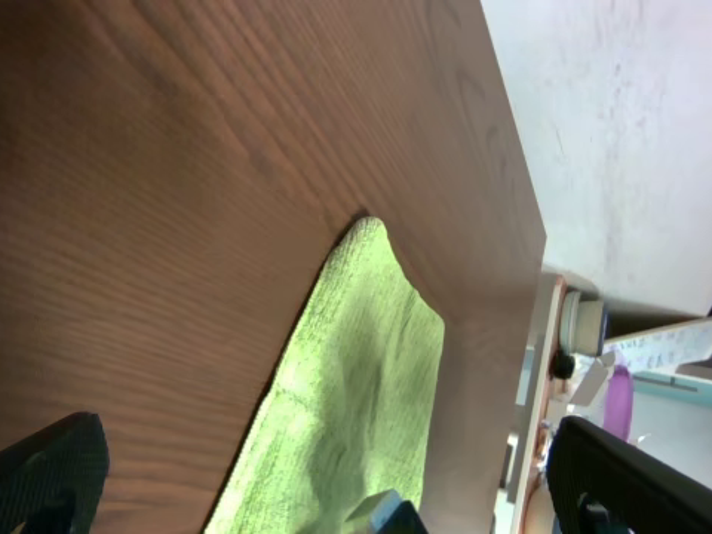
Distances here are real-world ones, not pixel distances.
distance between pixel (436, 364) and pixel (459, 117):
28 centimeters
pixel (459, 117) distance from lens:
53 centimeters
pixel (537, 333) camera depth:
136 centimeters
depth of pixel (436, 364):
56 centimeters
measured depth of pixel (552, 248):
125 centimeters
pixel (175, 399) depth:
23 centimeters
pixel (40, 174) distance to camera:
16 centimeters
